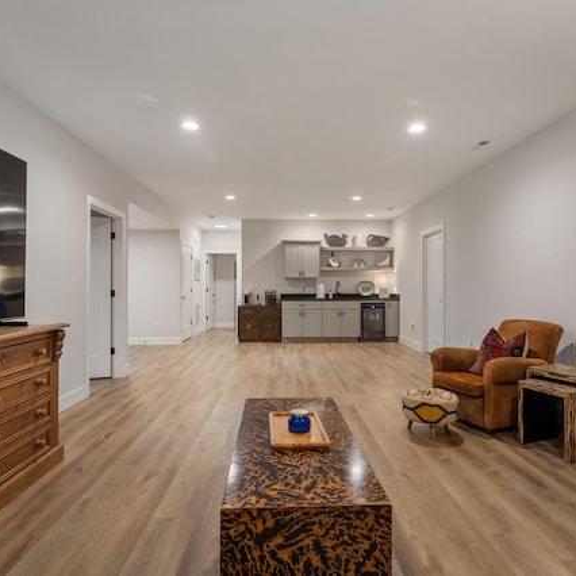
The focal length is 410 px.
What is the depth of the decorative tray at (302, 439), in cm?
199.4
